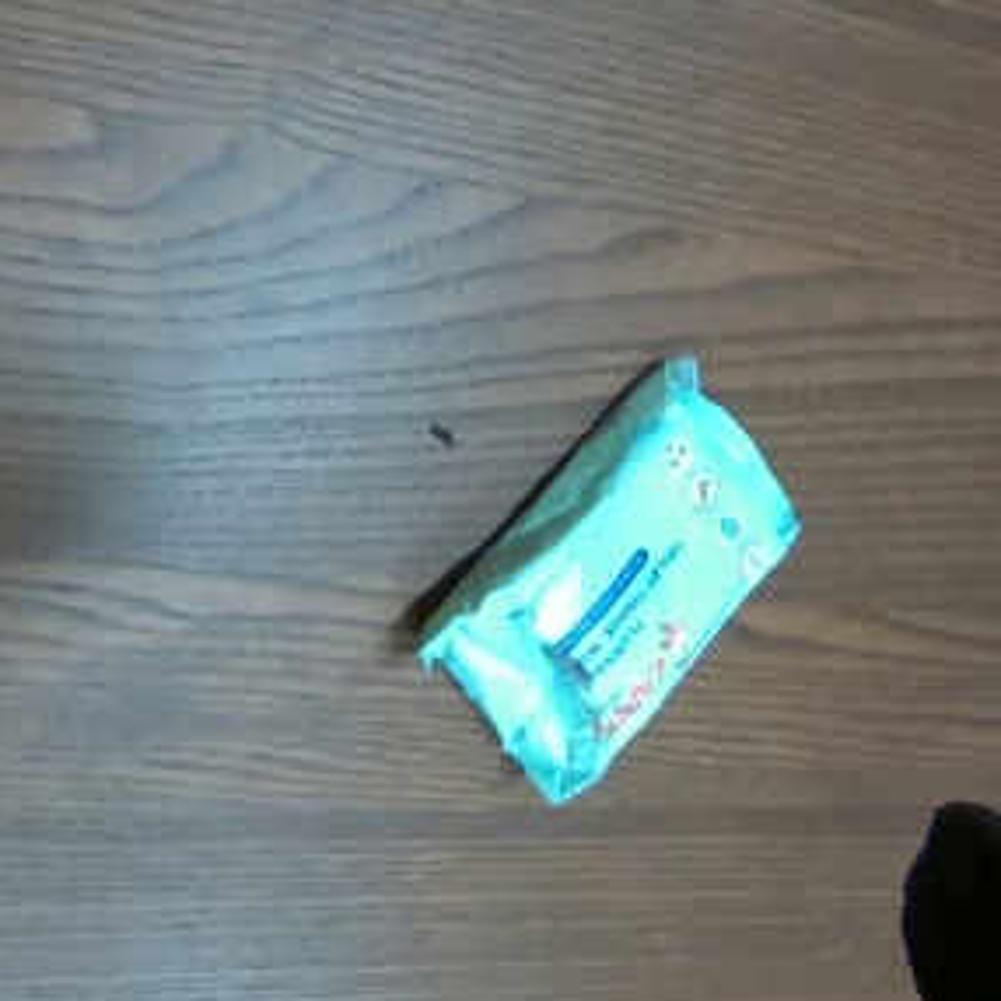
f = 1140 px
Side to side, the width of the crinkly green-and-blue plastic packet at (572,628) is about 6.8 cm.
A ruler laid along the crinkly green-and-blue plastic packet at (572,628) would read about 12.0 cm.
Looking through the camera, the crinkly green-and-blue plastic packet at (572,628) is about 33.5 cm away.
